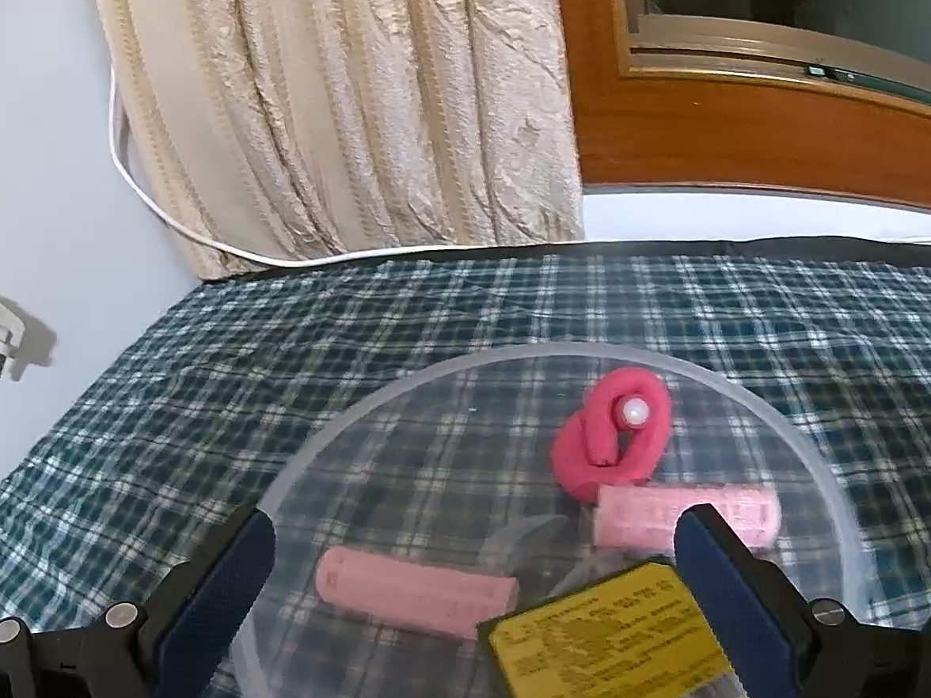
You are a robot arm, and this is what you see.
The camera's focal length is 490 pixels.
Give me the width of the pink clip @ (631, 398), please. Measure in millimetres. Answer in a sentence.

The width of the pink clip @ (631, 398) is 41 mm.

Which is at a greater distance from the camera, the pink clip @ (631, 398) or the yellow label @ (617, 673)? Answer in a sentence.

Between the pink clip @ (631, 398) and the yellow label @ (617, 673), the one lying at greater depth is the pink clip.

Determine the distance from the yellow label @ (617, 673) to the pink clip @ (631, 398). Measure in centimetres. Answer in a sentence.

The direct distance between the yellow label @ (617, 673) and the pink clip @ (631, 398) works out to 11.8 cm.

